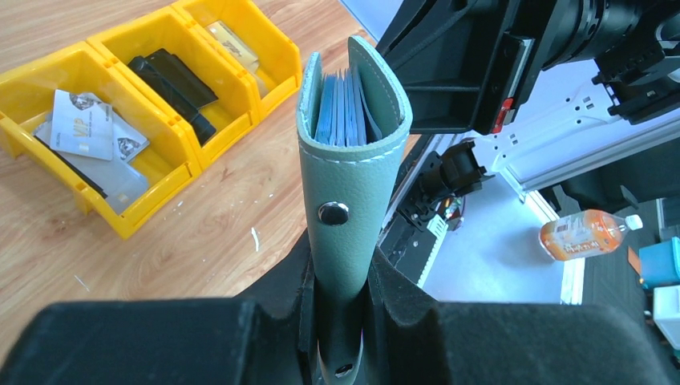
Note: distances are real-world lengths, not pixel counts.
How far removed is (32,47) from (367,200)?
536 mm

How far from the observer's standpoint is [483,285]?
0.71 metres

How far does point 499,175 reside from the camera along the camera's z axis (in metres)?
0.89

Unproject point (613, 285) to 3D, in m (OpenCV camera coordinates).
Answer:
(2.354, 0.785, 3.017)

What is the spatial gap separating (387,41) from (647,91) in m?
0.43

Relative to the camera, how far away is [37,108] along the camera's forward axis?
1.225 feet

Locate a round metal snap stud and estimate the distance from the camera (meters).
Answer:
(333, 213), 0.075 meters

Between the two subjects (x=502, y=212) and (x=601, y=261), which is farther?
(x=601, y=261)

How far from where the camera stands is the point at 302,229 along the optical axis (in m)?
0.52

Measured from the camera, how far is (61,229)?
0.36 m

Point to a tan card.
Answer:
(233, 44)

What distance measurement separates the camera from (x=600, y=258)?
305.7cm

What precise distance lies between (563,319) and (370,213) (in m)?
0.05

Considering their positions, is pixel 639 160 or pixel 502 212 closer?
pixel 502 212

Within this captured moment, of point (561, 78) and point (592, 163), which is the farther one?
point (592, 163)

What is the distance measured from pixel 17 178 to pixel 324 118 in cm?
43.6

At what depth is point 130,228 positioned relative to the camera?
0.37 meters

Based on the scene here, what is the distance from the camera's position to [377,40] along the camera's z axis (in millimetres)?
838

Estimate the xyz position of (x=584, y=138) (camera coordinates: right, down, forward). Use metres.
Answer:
(0.542, -0.131, 0.781)
